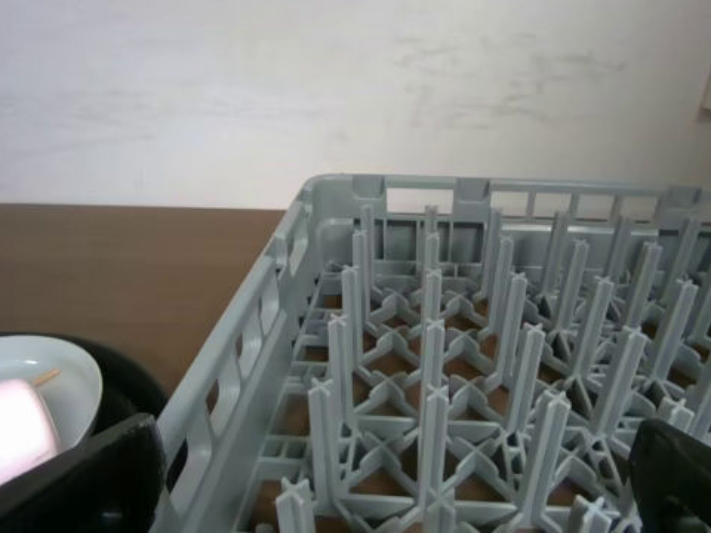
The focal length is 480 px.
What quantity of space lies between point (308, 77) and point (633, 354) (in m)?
0.456

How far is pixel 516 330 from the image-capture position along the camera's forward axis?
32.0cm

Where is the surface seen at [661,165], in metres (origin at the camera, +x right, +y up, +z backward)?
(0.381, 0.126, -0.569)

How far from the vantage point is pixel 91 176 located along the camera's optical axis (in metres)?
0.647

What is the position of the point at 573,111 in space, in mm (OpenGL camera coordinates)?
(259, 183, -549)

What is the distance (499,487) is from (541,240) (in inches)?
9.80

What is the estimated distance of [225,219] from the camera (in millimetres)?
619

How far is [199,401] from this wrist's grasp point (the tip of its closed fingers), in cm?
14.2

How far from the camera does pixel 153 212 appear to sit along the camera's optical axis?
64.3 cm

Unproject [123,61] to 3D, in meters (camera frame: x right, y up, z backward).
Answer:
(-0.267, 0.238, -0.572)

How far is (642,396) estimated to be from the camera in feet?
0.985

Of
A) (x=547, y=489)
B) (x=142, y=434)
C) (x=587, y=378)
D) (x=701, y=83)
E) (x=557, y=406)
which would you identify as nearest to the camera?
(x=142, y=434)

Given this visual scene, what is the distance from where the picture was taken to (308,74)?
0.558 metres

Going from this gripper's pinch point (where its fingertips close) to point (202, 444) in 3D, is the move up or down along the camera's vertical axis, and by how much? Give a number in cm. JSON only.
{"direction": "down", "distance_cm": 4.7}

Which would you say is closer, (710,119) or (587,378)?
(587,378)

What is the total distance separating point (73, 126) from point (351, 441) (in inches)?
21.76

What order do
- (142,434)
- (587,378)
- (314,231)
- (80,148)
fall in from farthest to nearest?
(80,148) > (314,231) > (587,378) > (142,434)

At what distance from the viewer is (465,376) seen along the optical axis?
346 millimetres

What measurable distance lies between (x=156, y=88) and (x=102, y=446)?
59.0cm

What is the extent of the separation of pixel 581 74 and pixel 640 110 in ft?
0.284

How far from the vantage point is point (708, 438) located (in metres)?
0.276

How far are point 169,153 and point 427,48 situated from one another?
34.2 centimetres

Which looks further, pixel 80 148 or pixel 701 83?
pixel 80 148

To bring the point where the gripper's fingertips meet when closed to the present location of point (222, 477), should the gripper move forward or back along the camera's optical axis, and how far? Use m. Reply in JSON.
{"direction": "forward", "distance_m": 0.136}

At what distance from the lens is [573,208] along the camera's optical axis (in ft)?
1.387

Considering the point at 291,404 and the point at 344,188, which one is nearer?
the point at 291,404

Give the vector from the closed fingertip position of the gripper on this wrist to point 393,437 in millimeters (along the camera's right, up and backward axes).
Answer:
(16, -68, -194)
